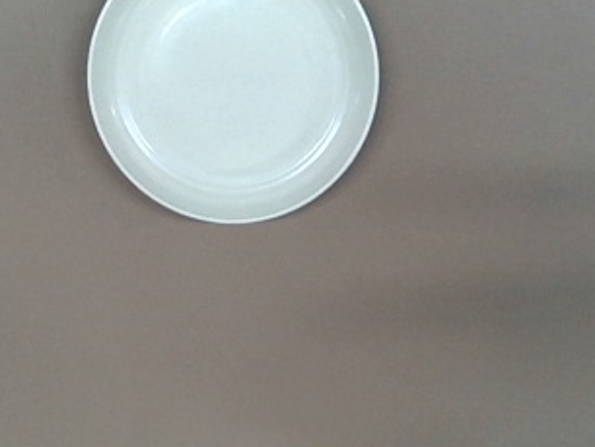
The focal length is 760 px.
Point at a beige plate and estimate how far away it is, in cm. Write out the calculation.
Position in the image: (234, 76)
Opposite edges: (86, 76), (380, 76)
Size in pixels = 380 - 86 = 294 px
Physical size ≈ 19.9 cm
Distance = focal length · physical size / size in pixels = 760 · 19.9 / 294 = 51.4 cm
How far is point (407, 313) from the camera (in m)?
0.586
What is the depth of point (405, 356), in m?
0.596
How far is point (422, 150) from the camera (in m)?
0.550
